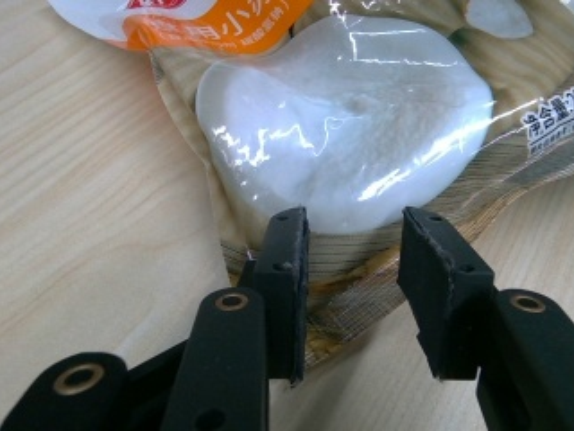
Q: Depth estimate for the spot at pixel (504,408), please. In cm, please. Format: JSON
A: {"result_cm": 6.0}
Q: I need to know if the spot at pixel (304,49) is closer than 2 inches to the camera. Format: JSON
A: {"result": false}
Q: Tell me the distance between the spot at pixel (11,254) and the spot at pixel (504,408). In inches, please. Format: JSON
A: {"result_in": 5.7}
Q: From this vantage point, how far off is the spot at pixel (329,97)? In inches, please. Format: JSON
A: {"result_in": 4.1}
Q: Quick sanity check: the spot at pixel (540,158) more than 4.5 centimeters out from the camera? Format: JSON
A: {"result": true}
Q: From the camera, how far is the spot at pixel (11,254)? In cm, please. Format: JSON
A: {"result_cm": 13.3}
